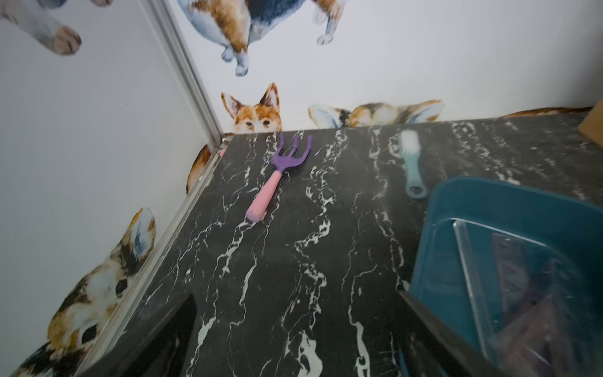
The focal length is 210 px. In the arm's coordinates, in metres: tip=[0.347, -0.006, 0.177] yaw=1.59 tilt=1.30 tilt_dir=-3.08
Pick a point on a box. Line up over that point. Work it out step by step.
Box: pixel (489, 197)
Where the gripper would land: (317, 371)
Offset right in the picture ≈ 0.218 m
Offset up in the picture ≈ 0.138 m
Picture right, in the arm's axes = (cos(yaw), sin(yaw)) = (cos(1.59), sin(1.59)) = (-0.019, 1.000)
Picture up, in the arm's axes = (-sin(yaw), cos(yaw)) = (-1.000, -0.019)
Move = offset right · picture right + offset up · picture up = 0.218 · (-0.019, 1.000) + 0.138 · (-1.000, -0.019) = (-0.142, 0.215) m
New position = tip + move = (0.347, -0.006) + (-0.142, 0.215) = (0.205, 0.209) m
Length of the move = √((-0.142)² + 0.215²) = 0.258 m
Lined up to begin with (within 0.02 m)? 0.258 ≥ 0.02, so no
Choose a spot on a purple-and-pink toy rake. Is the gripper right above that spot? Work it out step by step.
Purple-and-pink toy rake: pixel (277, 176)
Where the gripper would land: (317, 371)
Offset right in the picture ≈ -0.052 m
Offset up in the picture ≈ 0.263 m
Picture right, in the arm's axes = (cos(yaw), sin(yaw)) = (cos(1.59), sin(1.59)) = (-0.019, 1.000)
Picture up, in the arm's axes = (-sin(yaw), cos(yaw)) = (-1.000, -0.019)
Move = offset right · picture right + offset up · picture up = -0.052 · (-0.019, 1.000) + 0.263 · (-1.000, -0.019) = (-0.262, -0.057) m
New position = tip + move = (0.347, -0.006) + (-0.262, -0.057) = (0.085, -0.063) m
Length of the move = √((-0.262)² + (-0.057)²) = 0.268 m
Lined up (within 0.02 m)? 0.268 ≥ 0.02, so no
